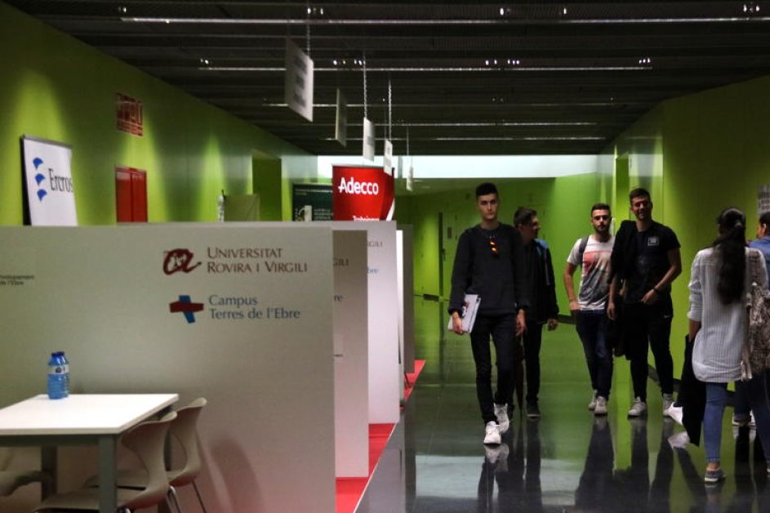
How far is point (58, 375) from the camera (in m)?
4.453
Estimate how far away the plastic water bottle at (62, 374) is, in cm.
452.3
